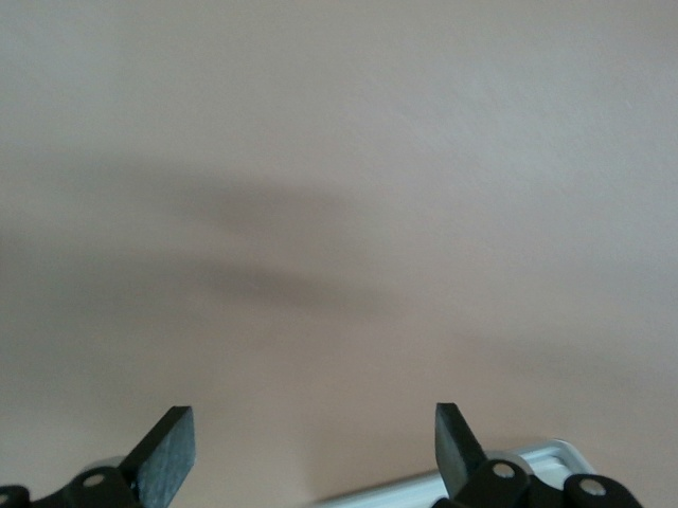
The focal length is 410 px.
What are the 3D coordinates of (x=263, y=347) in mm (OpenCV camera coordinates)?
(-77, 86, 398)

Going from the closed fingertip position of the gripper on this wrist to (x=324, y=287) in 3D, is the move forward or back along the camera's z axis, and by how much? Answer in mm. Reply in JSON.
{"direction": "forward", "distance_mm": 217}

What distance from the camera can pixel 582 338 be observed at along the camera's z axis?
39.4 cm

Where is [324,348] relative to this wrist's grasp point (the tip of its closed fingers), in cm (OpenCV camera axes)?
(-0.7, 2.5, 23.4)

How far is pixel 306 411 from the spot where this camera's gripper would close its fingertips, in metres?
0.270

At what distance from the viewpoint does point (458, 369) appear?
1.323 ft

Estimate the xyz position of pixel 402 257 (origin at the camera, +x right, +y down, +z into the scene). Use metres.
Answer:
(0.054, -0.001, 0.374)

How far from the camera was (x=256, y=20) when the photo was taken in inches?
12.77

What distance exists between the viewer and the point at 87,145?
350mm

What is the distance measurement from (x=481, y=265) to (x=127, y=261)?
0.325m

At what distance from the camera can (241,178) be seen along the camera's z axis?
1.170 feet

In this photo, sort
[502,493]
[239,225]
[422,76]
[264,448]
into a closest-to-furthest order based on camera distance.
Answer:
[502,493], [422,76], [239,225], [264,448]

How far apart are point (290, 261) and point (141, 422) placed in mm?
236

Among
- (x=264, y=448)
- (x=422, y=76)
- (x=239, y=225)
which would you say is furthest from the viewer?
(x=264, y=448)

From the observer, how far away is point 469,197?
1.180 feet

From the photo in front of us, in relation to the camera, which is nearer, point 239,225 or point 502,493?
point 502,493

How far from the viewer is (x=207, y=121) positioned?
1.130 ft

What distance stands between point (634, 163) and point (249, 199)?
33.5 cm

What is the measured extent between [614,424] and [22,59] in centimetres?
64.2

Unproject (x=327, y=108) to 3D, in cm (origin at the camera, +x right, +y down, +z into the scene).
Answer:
(-1.2, -12.5, 34.1)

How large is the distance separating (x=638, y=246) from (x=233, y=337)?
15.14 inches

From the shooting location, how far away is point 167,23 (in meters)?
0.325

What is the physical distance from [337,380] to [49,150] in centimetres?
33.2

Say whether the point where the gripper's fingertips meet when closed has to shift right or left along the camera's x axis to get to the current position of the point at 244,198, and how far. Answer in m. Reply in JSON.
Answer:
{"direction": "left", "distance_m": 0.076}

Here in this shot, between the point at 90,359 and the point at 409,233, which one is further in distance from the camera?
the point at 90,359

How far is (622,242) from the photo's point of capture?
369 millimetres

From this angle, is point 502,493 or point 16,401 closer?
point 502,493
